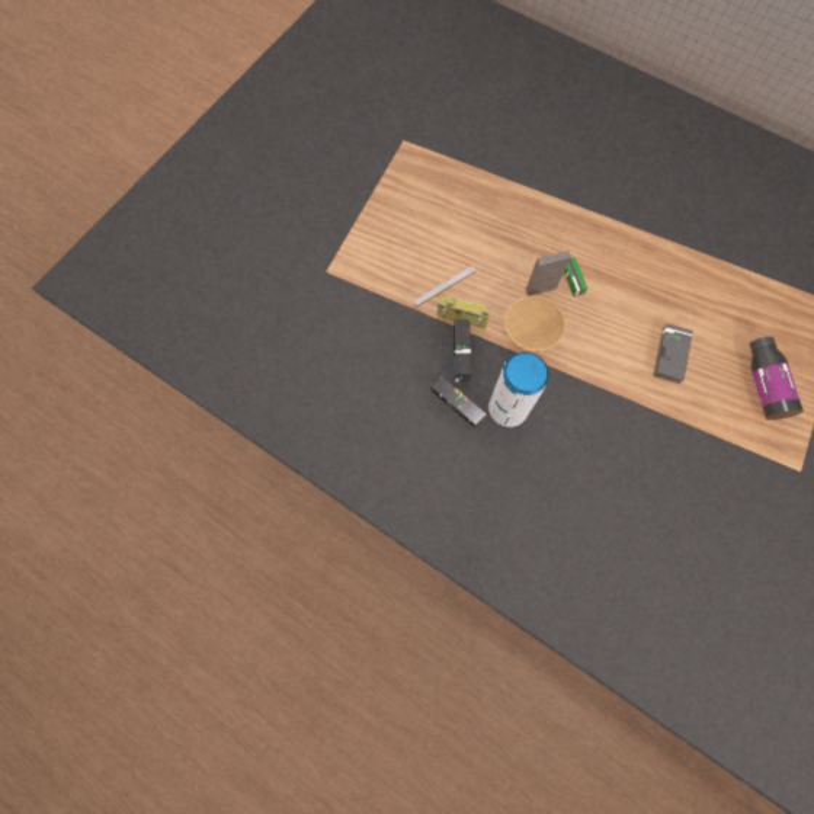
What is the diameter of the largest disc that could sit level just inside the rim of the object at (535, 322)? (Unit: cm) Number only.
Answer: 7.9
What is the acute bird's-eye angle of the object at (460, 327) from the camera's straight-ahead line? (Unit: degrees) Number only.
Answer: 2
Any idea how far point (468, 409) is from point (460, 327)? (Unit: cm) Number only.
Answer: 11.4
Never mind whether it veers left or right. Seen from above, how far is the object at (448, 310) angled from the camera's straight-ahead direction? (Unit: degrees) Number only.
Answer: 72
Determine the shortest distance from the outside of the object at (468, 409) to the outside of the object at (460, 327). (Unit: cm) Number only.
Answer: 1.0
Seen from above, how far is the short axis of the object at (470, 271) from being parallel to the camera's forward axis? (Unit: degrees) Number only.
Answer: 34
